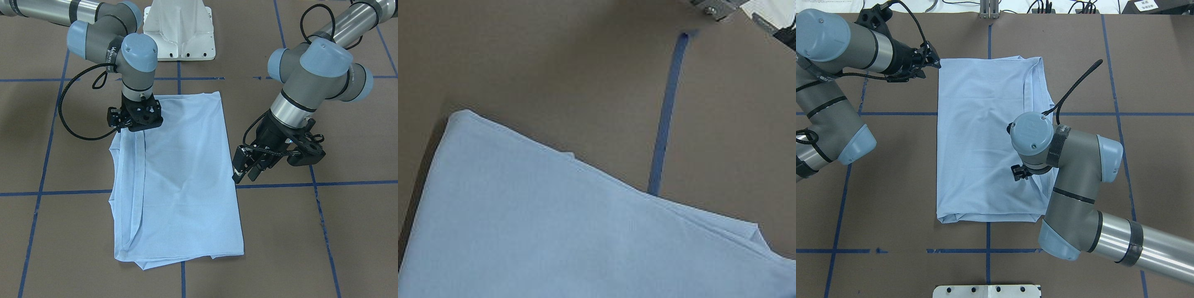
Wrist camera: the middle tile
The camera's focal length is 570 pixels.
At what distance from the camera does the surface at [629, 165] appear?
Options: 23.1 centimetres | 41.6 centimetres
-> 41.6 centimetres
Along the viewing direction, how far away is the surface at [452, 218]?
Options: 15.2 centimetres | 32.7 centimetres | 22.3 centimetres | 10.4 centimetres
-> 32.7 centimetres
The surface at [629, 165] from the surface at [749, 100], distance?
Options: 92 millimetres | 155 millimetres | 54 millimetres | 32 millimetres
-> 155 millimetres
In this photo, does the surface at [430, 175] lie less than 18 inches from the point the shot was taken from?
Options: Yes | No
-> Yes
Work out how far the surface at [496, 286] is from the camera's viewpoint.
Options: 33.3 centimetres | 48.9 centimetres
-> 33.3 centimetres
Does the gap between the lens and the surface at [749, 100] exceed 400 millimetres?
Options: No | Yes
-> Yes
